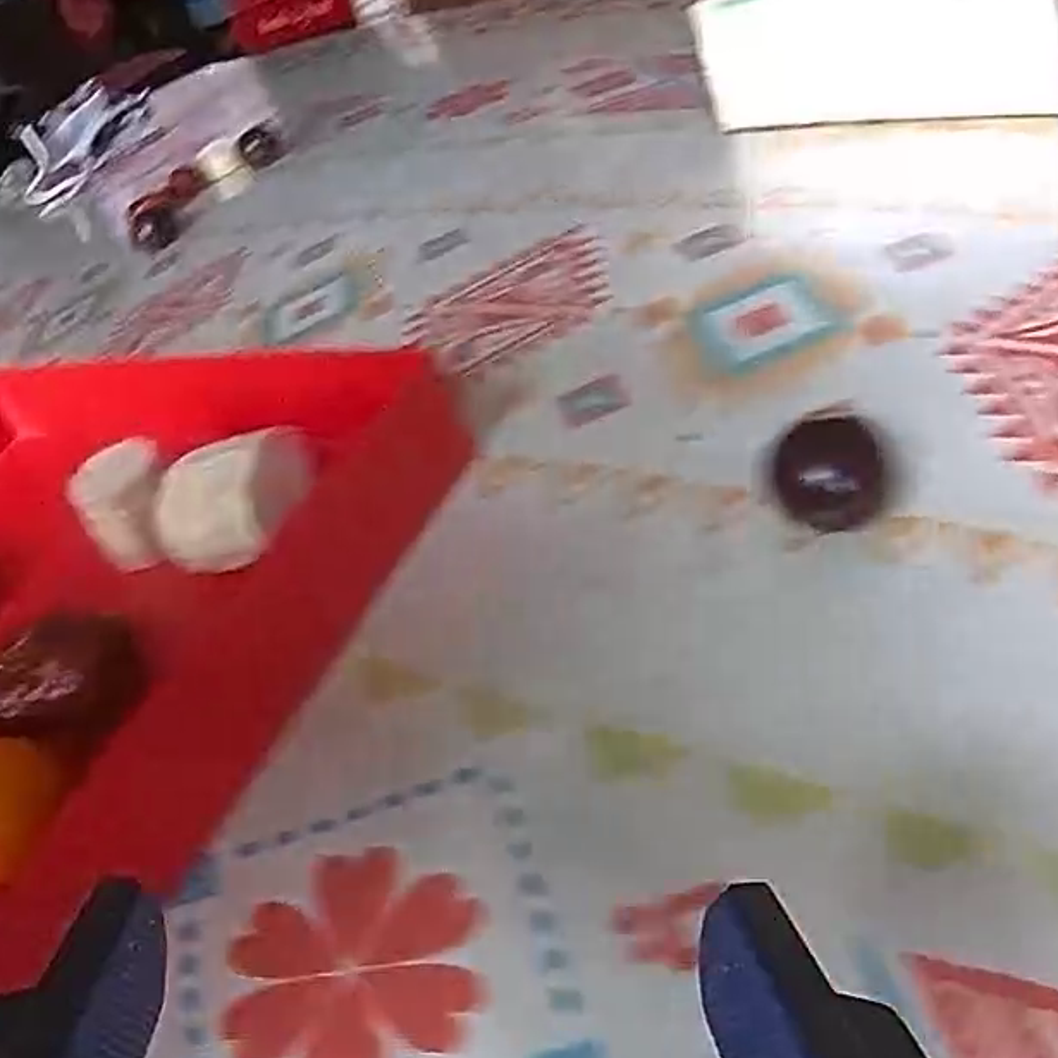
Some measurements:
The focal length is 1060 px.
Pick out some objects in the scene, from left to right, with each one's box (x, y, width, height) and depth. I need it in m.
- white marshmallow: [155, 430, 158, 143]; 0.261 m
- dark purple fruit: [769, 411, 122, 122]; 0.205 m

